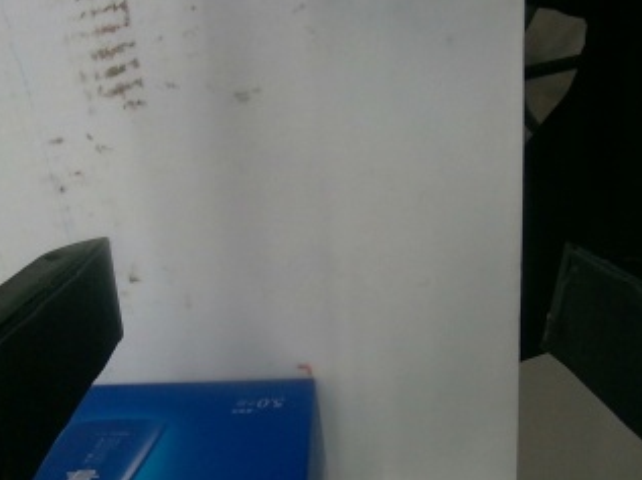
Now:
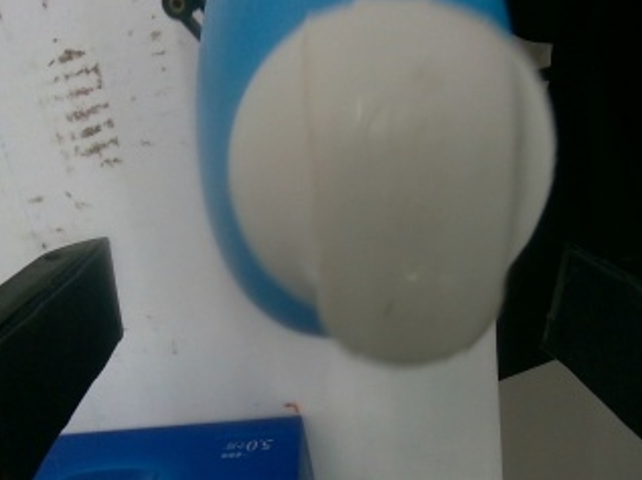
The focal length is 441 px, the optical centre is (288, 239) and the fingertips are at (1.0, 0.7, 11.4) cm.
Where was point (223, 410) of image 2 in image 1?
[235, 366]
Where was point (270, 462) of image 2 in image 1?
[281, 421]
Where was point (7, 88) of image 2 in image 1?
[32, 22]
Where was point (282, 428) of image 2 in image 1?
[294, 389]
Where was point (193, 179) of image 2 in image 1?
[217, 125]
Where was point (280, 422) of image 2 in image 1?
[292, 384]
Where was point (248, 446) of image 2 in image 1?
[259, 404]
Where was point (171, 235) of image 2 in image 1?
[190, 184]
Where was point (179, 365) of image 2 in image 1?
[192, 318]
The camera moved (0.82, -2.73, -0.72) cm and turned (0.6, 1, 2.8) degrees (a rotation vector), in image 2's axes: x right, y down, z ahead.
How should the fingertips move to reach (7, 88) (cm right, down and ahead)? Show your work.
Same point in image 1: (32, 22)
Lens distortion: small
Corrected for the turn = (32, 22) rotated by (-0.6, -1, -2.8) degrees = (13, 38)
Shift in y = 38 - 88 = -50 px
Pixels from centre = 38 - 239 = -201 px
Depth = (focal length × move down - pixels from centre × move ahead) / shift = (441 × (-2.73) - (-201) × (-0.72)) / (-50) = (-1203.93 - 144.72) / (-50) = -1348.65 / (-50) = 27.0 cm
Right of the camera ≈ -17.4 cm
Down from the camera ≈ -9.4 cm
From the fingertips = (right, down, depth) - fingertips = (-17.4, -9.4, 27.0) - (1.0, 0.7, 11.4) = (-18.4, -10.1, 15.6) cm
Is that point where the fingertips would close? no
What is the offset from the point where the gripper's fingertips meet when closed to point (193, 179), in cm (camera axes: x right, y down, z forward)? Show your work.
Same point in image 1: (217, 125)
Lens distortion: small
Corrected for the turn = (217, 125) rotated by (-0.6, -1, -2.8) degrees = (204, 133)
Shift in y = 133 - 179 = -46 px
Pixels from centre = 133 - 239 = -106 px
Depth = (focal length × move down - pixels from centre × move ahead) / shift = (441 × (-2.73) - (-106) × (-0.72)) / (-46) = (-1203.93 - 76.32) / (-46) = -1280.25 / (-46) = 27.8 cm
Right of the camera = (x - centre x) × depth / focal length = (193 - 288) × 27.8 / 441 = -6.0 cm
Down from the camera = (y - centre y) × depth / focal length = (179 - 239) × 27.8 / 441 = -3.8 cm
From the fingertips = (right, down, depth) - fingertips = (-6.0, -3.8, 27.8) - (1.0, 0.7, 11.4) = (-7.0, -4.5, 16.4) cm
Is that point where the fingertips would close? no
